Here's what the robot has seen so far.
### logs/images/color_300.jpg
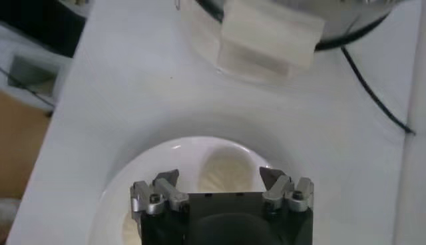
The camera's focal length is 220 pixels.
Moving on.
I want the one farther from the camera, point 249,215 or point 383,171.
point 383,171

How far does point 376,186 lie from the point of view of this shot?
37.9 cm

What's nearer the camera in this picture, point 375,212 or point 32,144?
point 375,212

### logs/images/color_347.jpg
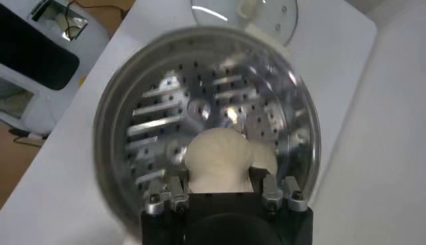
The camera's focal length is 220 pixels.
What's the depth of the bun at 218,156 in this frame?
22.7 cm

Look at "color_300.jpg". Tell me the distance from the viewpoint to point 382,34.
42.0 cm

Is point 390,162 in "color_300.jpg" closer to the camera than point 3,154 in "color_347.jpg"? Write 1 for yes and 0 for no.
1

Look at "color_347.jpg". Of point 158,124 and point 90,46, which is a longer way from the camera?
point 90,46

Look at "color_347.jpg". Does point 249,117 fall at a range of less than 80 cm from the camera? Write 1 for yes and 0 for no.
1

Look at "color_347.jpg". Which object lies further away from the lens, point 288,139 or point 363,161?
point 363,161

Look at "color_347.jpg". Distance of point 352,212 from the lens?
55.8 cm

